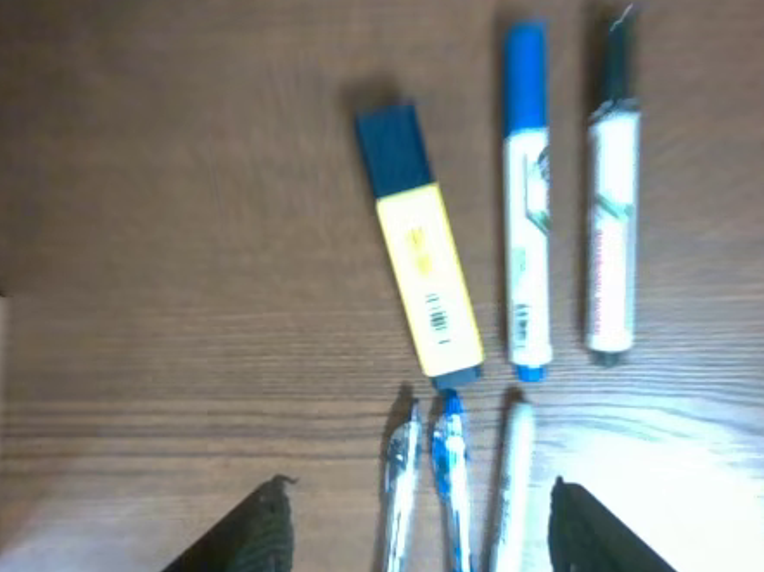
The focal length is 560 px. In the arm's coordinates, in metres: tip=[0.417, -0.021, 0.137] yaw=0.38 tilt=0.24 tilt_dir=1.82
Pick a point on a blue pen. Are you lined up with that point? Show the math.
Blue pen: at (450, 444)
Where the gripper would land: (414, 326)
Gap right in the image ≈ 0.016 m
Gap up in the image ≈ -0.056 m
Image right, in the arm's axes = (cos(yaw), sin(yaw)) = (cos(0.38), sin(0.38)) = (0.929, 0.371)
Image up, in the arm's axes = (-sin(yaw), cos(yaw)) = (-0.371, 0.929)
Move = gap right × image right + gap up × image up = 0.016 × (0.929, 0.371) + (-0.056) × (-0.371, 0.929) = (0.036, -0.046) m
Goal = tip + move = (0.417, -0.021) + (0.036, -0.046) = (0.453, -0.067) m
Distance to move = √(0.036² + (-0.046)²) = 0.058 m
Lined up (within 0.02 m)? 0.058 ≥ 0.02, so no
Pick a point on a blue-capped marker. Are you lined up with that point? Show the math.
Blue-capped marker: at (526, 165)
Where the gripper would land: (414, 326)
Gap right in the image ≈ 0.043 m
Gap up in the image ≈ 0.064 m
Image right, in the arm's axes = (cos(yaw), sin(yaw)) = (cos(0.38), sin(0.38)) = (0.929, 0.371)
Image up, in the arm's axes = (-sin(yaw), cos(yaw)) = (-0.371, 0.929)
Move = gap right × image right + gap up × image up = 0.043 × (0.929, 0.371) + 0.064 × (-0.371, 0.929) = (0.016, 0.075) m
Goal = tip + move = (0.417, -0.021) + (0.016, 0.075) = (0.433, 0.054) m
Distance to move = √(0.016² + 0.075²) = 0.077 m
Lined up (within 0.02 m)? 0.077 ≥ 0.02, so no
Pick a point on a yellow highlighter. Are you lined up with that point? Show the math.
Yellow highlighter: at (400, 173)
Where the gripper would land: (414, 326)
Gap right in the image ≈ -0.006 m
Gap up in the image ≈ 0.061 m
Image right, in the arm's axes = (cos(yaw), sin(yaw)) = (cos(0.38), sin(0.38)) = (0.929, 0.371)
Image up, in the arm's axes = (-sin(yaw), cos(yaw)) = (-0.371, 0.929)
Move = gap right × image right + gap up × image up = -0.006 × (0.929, 0.371) + 0.061 × (-0.371, 0.929) = (-0.028, 0.054) m
Goal = tip + move = (0.417, -0.021) + (-0.028, 0.054) = (0.389, 0.033) m
Distance to move = √((-0.028)² + 0.054²) = 0.061 m
Lined up (within 0.02 m)? 0.061 ≥ 0.02, so no
